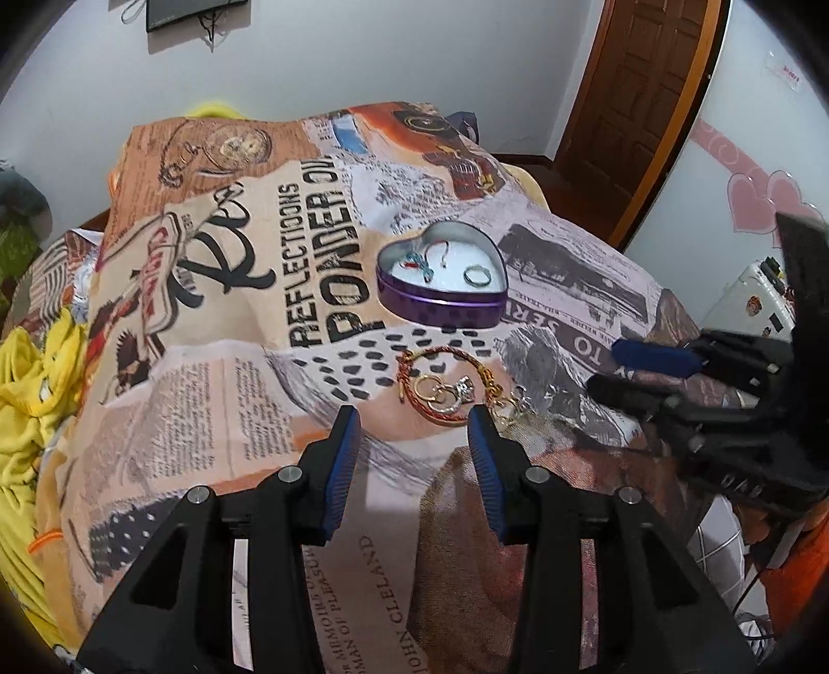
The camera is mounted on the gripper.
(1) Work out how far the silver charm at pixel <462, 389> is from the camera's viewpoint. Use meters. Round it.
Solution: 0.20 m
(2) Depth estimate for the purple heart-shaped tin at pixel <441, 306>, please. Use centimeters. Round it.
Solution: 22 cm
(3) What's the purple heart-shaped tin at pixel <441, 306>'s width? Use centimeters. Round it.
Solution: 10 cm
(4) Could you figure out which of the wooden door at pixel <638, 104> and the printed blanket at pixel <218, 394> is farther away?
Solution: The wooden door
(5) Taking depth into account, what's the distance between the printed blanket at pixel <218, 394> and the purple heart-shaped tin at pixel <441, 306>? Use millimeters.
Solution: 156 mm
